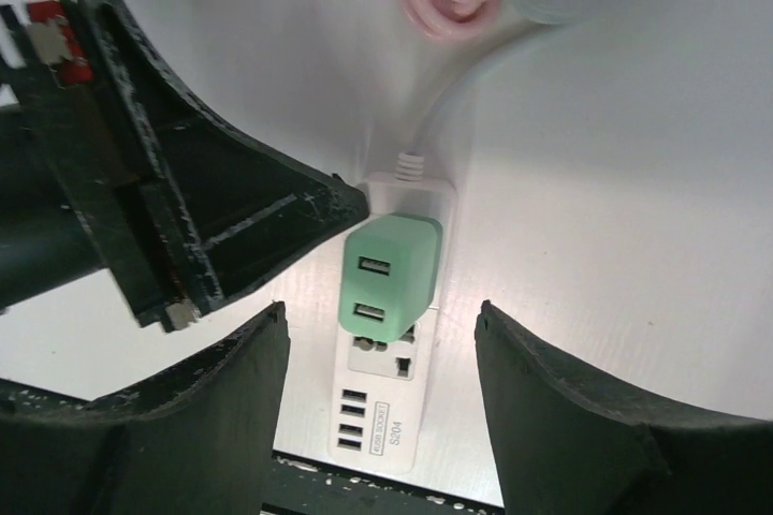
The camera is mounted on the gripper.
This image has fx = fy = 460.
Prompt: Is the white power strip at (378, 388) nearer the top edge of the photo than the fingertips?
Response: no

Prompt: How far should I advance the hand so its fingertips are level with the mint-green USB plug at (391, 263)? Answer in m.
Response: 0.020

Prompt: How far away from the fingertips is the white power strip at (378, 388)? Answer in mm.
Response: 101

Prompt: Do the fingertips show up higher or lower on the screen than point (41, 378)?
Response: higher

